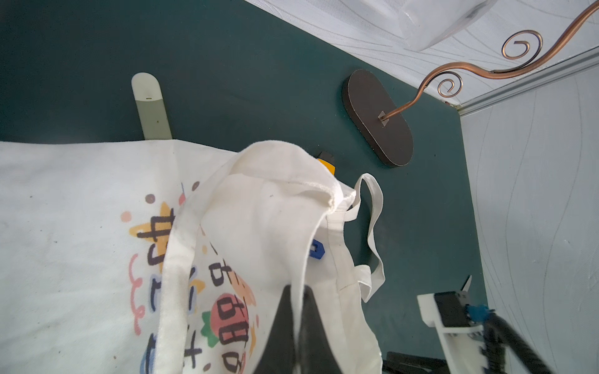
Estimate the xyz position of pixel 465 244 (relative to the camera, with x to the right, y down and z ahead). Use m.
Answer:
(0.446, 0.156, 0.555)

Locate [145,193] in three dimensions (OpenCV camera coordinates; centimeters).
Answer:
(-16.4, 1.2, 22.6)

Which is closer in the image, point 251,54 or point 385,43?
point 251,54

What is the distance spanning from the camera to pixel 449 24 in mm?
237

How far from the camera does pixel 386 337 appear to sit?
0.373 metres

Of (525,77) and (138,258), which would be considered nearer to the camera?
(138,258)

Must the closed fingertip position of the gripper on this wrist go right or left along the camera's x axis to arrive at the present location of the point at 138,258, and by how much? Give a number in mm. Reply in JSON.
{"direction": "left", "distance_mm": 161}

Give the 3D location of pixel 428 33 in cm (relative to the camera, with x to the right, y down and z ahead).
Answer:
(16.2, -17.1, 25.6)

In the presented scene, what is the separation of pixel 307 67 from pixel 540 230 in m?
0.694

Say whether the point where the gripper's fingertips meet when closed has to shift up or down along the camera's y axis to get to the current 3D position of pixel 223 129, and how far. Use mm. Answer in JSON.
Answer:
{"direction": "up", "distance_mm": 118}

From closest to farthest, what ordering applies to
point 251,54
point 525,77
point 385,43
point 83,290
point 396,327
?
point 83,290
point 251,54
point 396,327
point 385,43
point 525,77

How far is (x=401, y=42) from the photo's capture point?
44.0cm

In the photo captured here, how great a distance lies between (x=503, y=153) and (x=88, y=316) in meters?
0.906

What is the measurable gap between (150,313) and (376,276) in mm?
341

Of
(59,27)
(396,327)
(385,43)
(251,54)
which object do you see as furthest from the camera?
(385,43)

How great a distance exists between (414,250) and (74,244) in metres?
0.528

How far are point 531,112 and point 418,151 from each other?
35.5 centimetres

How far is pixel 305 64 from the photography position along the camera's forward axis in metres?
0.380

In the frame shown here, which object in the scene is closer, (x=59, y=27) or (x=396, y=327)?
(x=59, y=27)

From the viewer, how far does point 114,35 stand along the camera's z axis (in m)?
0.243

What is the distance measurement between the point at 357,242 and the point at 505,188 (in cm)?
53.8

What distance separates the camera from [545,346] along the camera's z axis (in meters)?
0.512

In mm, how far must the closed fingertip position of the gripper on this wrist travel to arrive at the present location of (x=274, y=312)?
52

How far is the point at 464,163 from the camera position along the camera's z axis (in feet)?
2.061

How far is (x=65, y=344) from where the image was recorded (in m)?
0.176

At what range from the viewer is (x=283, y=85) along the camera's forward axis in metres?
0.347

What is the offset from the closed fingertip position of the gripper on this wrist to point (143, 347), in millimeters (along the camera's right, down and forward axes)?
(-148, 99, 105)
